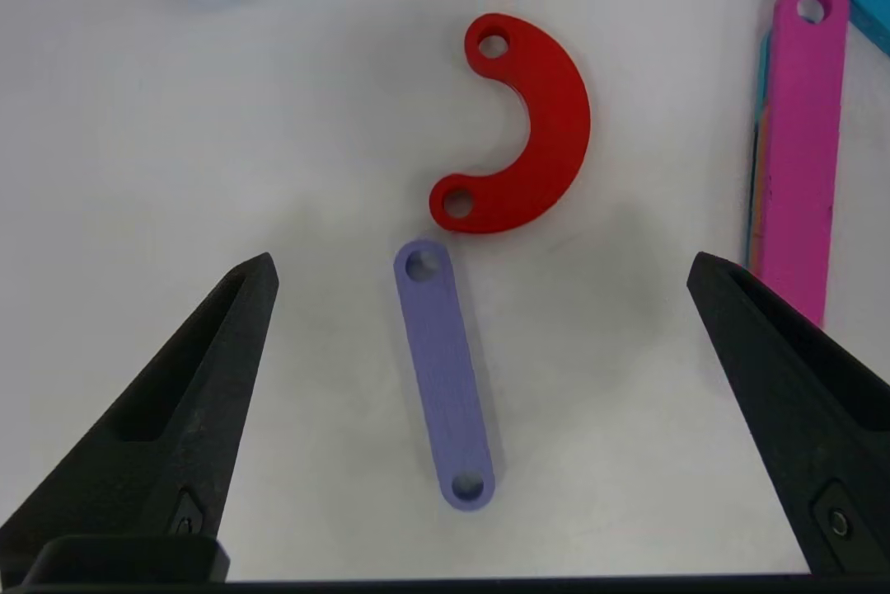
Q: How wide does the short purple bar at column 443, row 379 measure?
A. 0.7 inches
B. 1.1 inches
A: A
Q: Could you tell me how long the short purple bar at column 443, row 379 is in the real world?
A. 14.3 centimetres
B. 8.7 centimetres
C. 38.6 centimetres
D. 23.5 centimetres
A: B
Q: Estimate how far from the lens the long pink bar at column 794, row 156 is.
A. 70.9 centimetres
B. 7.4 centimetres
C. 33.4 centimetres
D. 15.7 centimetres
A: D
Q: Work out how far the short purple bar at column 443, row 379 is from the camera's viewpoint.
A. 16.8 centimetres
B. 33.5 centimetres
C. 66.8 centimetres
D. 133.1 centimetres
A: A
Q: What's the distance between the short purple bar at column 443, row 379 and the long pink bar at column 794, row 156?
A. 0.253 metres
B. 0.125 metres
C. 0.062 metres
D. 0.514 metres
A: B
